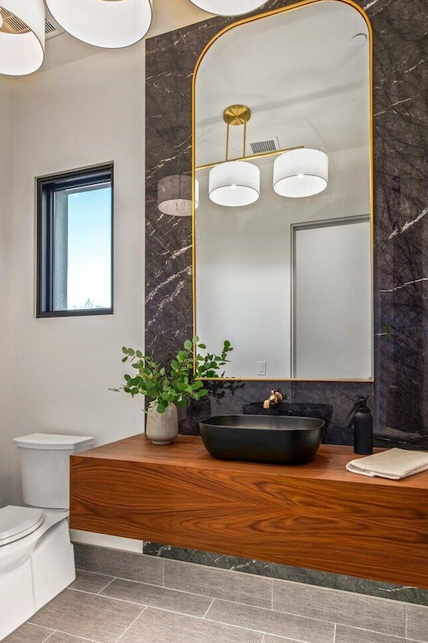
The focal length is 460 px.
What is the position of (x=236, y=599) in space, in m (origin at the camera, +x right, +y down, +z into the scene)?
(0.11, 1.33, 2.20)

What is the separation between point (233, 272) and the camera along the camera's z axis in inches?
90.8

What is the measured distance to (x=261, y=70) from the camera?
2.29m

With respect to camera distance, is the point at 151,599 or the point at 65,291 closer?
the point at 151,599

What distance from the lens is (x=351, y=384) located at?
80.6 inches

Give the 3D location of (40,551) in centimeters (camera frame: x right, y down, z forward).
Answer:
(-85, 113, 228)

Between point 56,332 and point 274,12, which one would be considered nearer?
point 274,12

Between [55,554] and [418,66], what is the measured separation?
2853 mm

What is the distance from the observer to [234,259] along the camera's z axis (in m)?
2.31

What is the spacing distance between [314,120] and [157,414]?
154 cm

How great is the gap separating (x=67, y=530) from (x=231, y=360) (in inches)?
49.7

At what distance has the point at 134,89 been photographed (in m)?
2.64

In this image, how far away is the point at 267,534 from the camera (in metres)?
1.57

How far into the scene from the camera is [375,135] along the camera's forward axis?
2.05m

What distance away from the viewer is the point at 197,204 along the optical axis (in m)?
2.41

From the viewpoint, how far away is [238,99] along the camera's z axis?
2335mm

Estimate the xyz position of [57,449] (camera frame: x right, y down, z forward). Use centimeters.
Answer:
(-84, 69, 250)

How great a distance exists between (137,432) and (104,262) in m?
1.00

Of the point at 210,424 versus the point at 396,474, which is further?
the point at 210,424

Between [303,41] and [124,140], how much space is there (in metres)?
1.08

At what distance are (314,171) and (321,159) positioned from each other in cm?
6

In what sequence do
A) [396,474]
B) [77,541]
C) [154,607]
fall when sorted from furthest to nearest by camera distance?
[77,541] > [154,607] > [396,474]

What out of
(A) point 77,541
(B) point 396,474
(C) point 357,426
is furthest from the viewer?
(A) point 77,541
